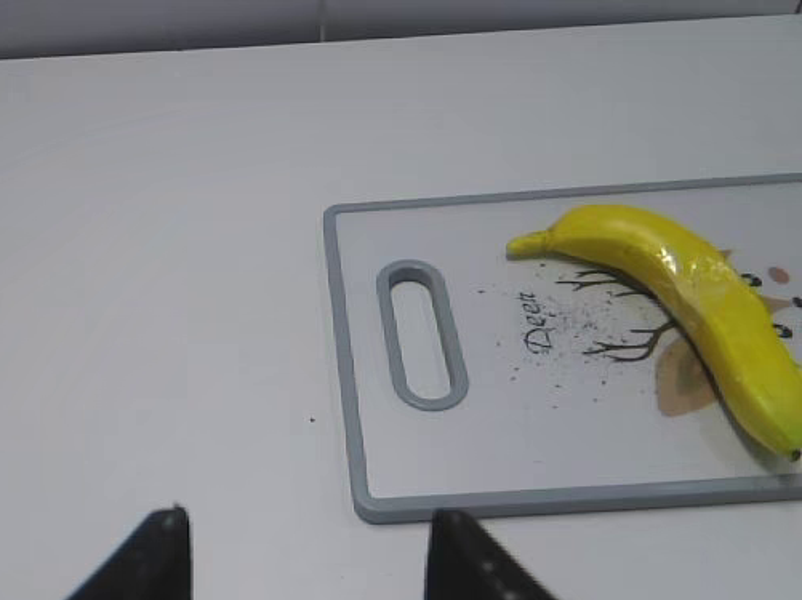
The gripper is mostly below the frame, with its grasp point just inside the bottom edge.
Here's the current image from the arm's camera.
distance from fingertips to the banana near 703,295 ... 36.7 centimetres
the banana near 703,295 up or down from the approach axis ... down
